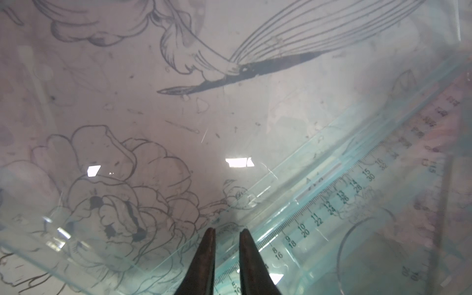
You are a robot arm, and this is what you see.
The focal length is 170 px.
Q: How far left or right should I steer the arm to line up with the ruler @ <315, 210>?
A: right by 0.054 m
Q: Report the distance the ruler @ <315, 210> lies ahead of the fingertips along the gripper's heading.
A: 0.012 m
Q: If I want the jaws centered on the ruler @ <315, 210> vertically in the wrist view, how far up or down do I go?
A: up by 0.008 m
